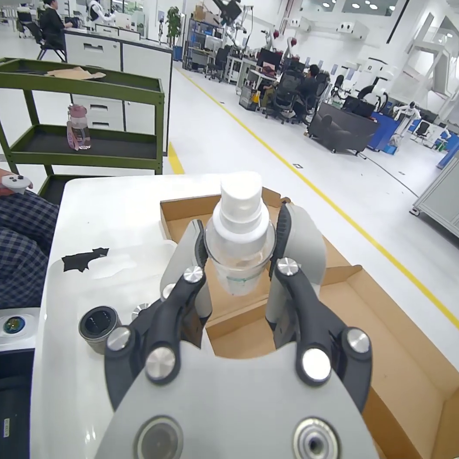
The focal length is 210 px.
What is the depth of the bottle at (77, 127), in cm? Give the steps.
Real span ≈ 21.1 cm
Opposite edges: (76, 105), (79, 149)
Apparent span = √((79 − 76)² + (149 − 105)²) = 44 px
Distance = focal length × real span / apparent span = 210 × 21.1 / 44 = 100.7 cm
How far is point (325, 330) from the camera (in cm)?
6.9
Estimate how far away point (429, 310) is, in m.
1.33
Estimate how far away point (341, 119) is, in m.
3.20
